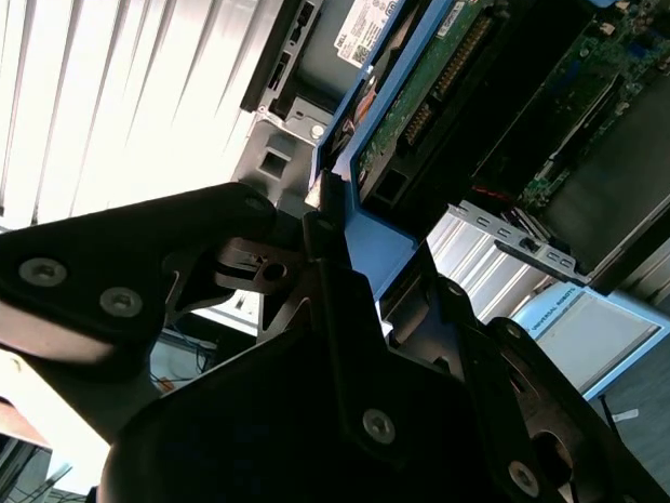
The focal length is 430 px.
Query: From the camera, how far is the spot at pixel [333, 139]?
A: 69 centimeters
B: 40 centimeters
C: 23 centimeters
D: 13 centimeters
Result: C
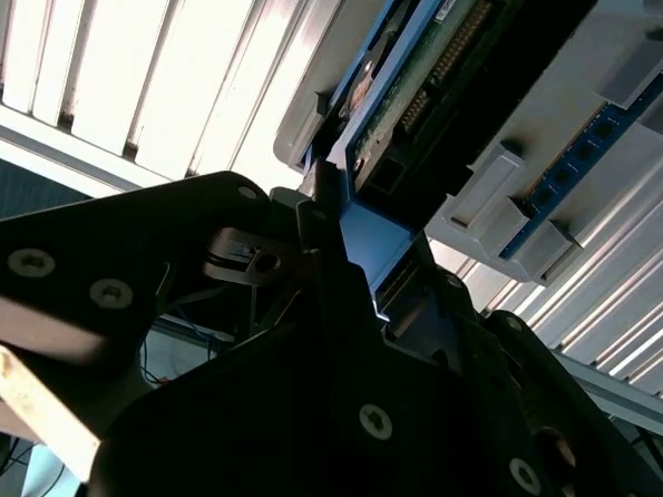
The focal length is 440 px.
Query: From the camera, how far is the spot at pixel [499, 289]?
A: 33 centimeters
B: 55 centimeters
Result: A
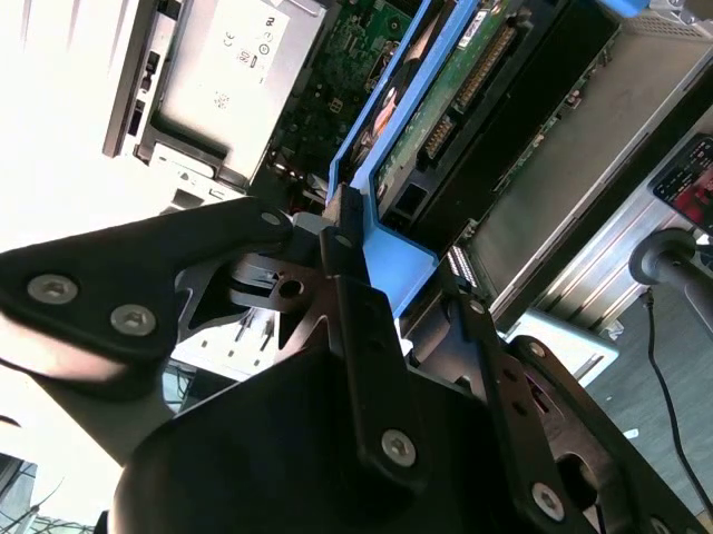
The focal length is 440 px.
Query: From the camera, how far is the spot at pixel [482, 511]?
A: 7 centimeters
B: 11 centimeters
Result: A
